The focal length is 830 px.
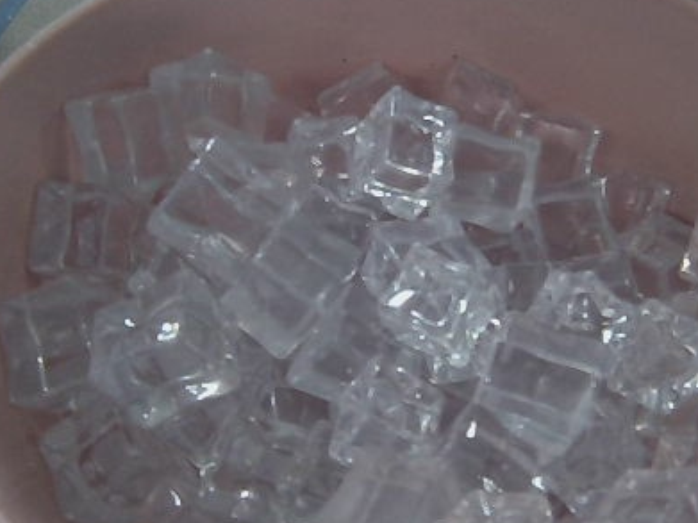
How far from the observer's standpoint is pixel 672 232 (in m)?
0.218

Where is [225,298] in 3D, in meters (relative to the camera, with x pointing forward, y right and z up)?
(0.185, -0.027, -0.008)

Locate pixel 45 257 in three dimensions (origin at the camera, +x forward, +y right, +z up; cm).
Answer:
(19.4, -6.9, 0.1)

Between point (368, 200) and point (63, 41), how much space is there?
0.262ft

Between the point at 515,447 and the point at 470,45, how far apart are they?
0.411 feet

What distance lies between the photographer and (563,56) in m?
0.239

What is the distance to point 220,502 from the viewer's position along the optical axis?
17.0cm

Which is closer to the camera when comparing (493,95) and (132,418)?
(132,418)

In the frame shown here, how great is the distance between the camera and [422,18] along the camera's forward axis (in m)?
0.243

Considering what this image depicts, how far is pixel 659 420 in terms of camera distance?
0.180 m

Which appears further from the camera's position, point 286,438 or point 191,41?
point 191,41

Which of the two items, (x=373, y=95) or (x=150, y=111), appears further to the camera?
(x=373, y=95)

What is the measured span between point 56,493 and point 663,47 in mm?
186

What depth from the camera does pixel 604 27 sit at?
23.0 centimetres

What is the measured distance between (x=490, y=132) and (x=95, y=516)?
13.0 centimetres

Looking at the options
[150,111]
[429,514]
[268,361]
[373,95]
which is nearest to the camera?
[429,514]

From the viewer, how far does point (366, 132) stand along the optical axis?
8.50 inches

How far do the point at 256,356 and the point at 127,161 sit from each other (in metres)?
0.062

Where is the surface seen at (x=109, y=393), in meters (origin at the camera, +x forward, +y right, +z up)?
(0.173, -0.049, -0.027)

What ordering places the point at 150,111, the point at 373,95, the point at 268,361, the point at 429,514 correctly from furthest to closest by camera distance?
1. the point at 373,95
2. the point at 150,111
3. the point at 268,361
4. the point at 429,514

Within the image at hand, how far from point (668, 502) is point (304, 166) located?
0.381 ft

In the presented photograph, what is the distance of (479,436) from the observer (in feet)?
0.575

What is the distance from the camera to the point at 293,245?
19.3 centimetres
